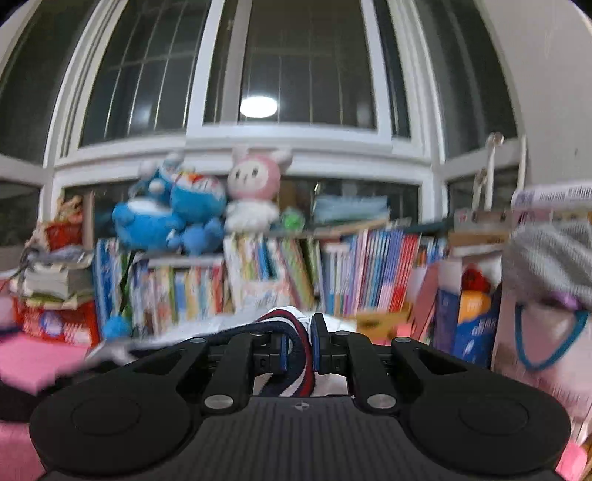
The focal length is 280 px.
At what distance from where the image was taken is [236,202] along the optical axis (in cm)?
74.1

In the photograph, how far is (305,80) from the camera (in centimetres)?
81.1

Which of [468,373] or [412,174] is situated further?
[412,174]

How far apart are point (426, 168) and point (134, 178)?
1000mm

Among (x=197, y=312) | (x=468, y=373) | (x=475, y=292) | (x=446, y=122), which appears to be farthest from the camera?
(x=446, y=122)

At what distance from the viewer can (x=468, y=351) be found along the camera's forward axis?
1.489 feet

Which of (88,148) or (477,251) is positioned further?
(88,148)

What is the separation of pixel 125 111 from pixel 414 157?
3.606 ft

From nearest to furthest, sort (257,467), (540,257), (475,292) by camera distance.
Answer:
(257,467) < (540,257) < (475,292)

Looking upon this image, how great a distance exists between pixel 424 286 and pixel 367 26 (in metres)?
1.006

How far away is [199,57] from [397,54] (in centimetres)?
74.9

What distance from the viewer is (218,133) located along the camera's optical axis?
75.9cm

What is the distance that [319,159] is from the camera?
2.759ft

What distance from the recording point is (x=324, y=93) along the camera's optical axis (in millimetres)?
821

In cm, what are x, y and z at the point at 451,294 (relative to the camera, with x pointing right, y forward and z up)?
(29.2, 48.9, -7.8)

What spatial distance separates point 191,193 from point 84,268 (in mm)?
353

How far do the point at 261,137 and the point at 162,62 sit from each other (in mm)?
617

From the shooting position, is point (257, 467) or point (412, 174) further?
point (412, 174)

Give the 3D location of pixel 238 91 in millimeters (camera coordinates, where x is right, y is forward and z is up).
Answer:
(-209, 777, 530)

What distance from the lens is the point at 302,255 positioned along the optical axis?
742 millimetres

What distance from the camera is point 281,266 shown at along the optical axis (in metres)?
0.733

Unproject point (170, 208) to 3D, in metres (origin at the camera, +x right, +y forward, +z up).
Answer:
(-0.348, 0.667, 0.123)

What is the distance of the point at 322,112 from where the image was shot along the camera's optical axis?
82.3cm
